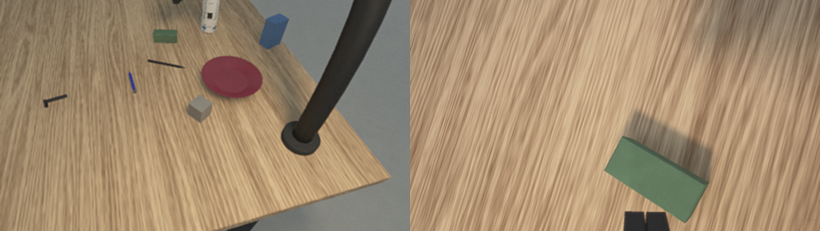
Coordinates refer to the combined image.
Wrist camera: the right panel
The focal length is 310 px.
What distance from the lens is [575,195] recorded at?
29.2 centimetres

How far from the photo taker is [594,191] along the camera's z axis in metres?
0.286

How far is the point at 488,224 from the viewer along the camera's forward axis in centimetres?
32.4

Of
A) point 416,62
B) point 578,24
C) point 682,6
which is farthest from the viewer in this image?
point 416,62

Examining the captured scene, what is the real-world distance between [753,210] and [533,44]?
0.267 metres

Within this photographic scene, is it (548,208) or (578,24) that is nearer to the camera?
(548,208)

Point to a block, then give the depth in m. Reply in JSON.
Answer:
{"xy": [657, 178], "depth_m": 0.237}

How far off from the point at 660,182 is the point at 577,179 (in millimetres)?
93

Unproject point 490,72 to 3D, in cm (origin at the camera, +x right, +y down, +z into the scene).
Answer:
(-14.5, -5.0, 35.6)

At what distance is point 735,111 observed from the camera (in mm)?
252

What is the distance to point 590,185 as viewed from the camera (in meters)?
0.288

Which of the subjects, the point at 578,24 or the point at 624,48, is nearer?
the point at 624,48

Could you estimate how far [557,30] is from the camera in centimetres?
33.1

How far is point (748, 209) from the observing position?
0.238 metres

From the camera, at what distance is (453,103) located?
0.370m

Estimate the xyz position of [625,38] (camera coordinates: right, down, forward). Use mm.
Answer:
(10, -75, 299)

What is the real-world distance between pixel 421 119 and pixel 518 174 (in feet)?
0.543

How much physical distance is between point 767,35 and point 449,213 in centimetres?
36.7
